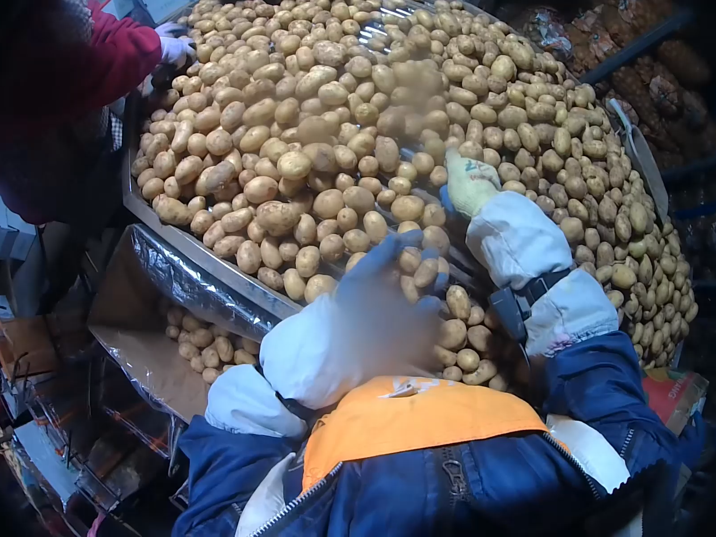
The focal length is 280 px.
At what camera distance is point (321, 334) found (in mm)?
293

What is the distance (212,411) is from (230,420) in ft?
0.10

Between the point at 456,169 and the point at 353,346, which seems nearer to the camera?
the point at 353,346

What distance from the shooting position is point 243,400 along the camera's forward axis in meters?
0.27

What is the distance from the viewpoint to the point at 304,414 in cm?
29.8

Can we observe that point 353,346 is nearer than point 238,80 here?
Yes

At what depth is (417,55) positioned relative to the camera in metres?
0.49

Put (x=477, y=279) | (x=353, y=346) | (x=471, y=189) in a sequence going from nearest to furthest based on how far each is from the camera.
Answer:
(x=353, y=346) → (x=471, y=189) → (x=477, y=279)

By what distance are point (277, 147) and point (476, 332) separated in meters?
0.45

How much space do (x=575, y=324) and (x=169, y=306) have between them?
0.85 meters

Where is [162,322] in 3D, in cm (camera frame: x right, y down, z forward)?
(-52.9, 14.9, 59.9)

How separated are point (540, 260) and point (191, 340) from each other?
2.447ft

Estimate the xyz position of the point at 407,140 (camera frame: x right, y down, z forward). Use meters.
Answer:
(0.093, -0.238, 0.469)

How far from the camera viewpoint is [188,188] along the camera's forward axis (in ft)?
1.36

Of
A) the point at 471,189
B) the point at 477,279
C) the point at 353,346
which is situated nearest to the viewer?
the point at 353,346

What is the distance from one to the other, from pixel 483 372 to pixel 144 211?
67.2cm

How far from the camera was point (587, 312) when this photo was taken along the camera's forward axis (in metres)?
0.21

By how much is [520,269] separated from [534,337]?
8.7 centimetres

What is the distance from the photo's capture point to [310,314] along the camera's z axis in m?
0.31

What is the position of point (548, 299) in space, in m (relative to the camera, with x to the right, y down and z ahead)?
(0.211, 0.035, 0.252)

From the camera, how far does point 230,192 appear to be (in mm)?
418

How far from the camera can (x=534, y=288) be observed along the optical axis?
0.28 m
